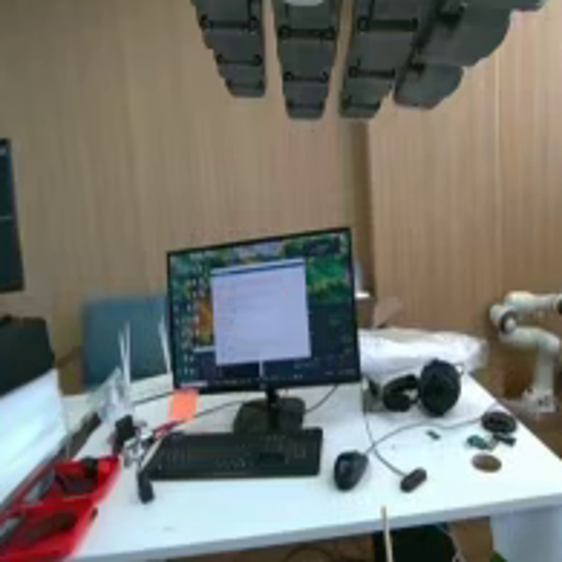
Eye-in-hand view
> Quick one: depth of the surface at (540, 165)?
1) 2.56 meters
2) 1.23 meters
1
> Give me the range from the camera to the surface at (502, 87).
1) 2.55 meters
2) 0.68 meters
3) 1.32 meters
1
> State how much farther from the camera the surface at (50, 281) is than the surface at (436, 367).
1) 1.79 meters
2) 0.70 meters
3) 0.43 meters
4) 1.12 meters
1
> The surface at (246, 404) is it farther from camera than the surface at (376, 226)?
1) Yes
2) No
2
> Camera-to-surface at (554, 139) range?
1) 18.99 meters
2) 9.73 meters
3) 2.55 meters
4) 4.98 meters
3
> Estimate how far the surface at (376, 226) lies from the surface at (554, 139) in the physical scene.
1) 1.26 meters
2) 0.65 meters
1
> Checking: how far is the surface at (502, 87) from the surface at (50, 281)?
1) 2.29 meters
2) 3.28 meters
2
